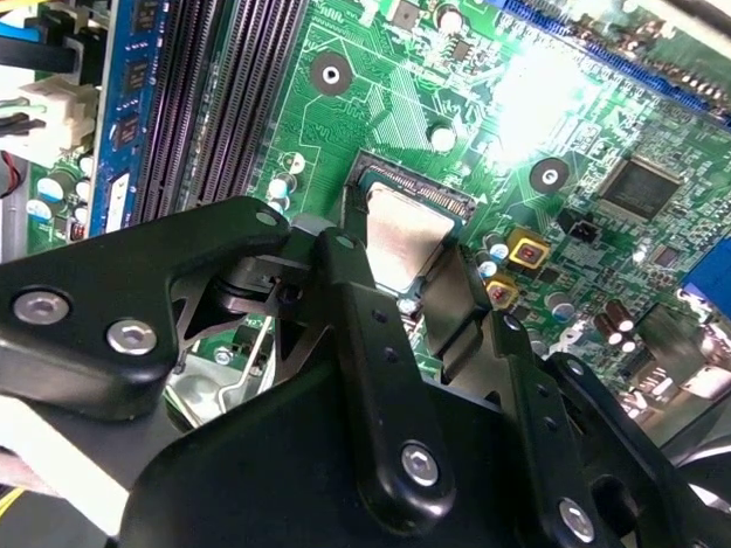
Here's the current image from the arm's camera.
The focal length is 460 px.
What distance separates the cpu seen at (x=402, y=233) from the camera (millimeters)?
Estimated at 154 millimeters.

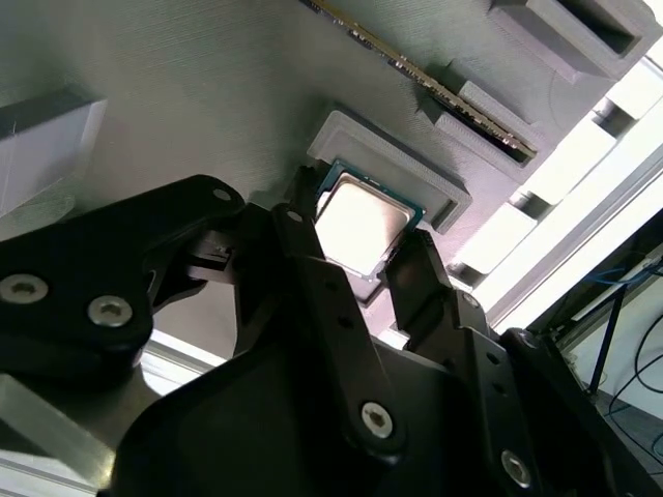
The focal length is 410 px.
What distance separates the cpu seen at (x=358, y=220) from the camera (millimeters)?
Estimated at 145 millimeters.

